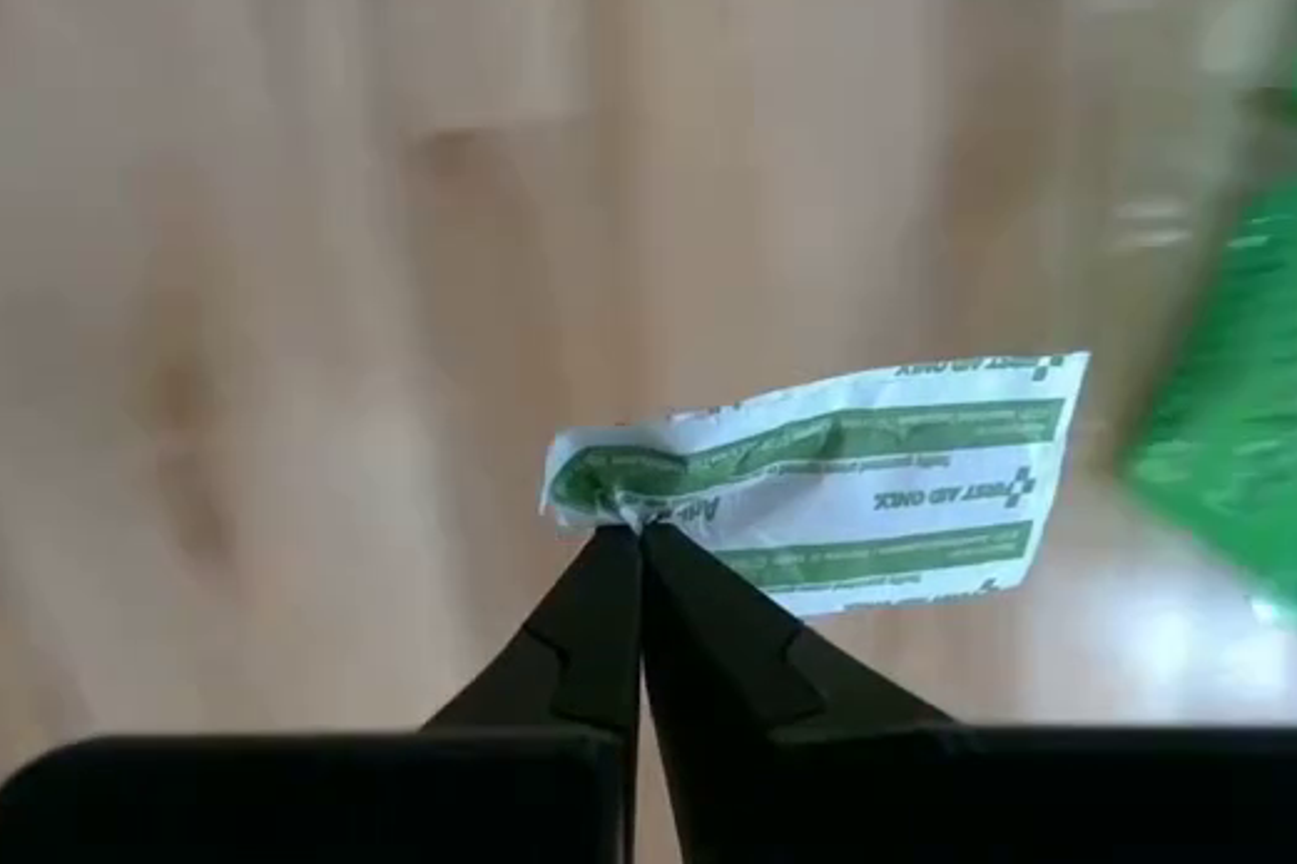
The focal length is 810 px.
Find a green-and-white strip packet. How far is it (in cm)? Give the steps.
Position in the image: (862, 486)
Opposite edges: (568, 525), (1058, 466)
Span in the image = sqrt((1058 - 568)^2 + (525 - 466)^2) = 494 px
Actual span ≈ 6.6 cm
Distance from the camera = focal length * actual span / span in the image = 810 * 6.6 / 494 = 10.8 cm
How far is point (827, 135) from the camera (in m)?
0.19
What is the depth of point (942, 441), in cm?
10.3
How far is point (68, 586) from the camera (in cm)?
17.5
